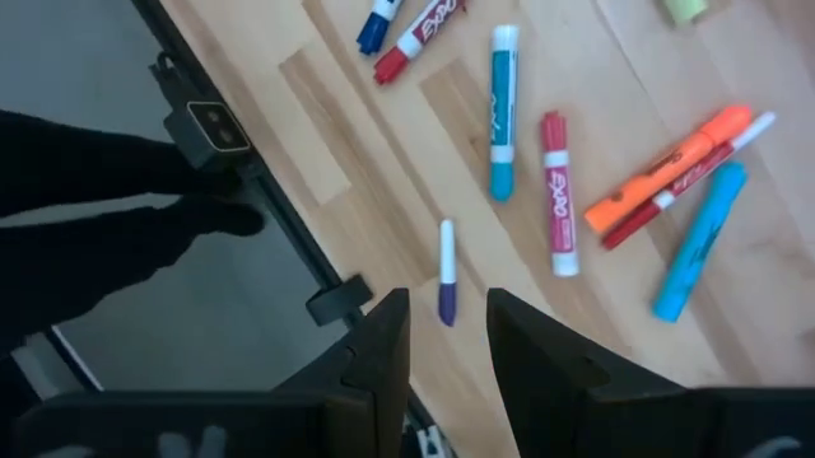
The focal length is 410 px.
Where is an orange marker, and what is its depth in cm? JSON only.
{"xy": [729, 125], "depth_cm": 27.2}
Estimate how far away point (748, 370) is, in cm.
31.7
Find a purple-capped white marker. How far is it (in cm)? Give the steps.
Pixel: (446, 234)
Opposite edges: (447, 220), (447, 325)
Apparent size = 325 - 220 = 105 px
True size ≈ 8.6 cm
Distance = focal length * true size / apparent size = 410 * 8.6 / 105 = 33.6 cm
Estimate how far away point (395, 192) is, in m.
0.335
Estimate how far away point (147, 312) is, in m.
1.470
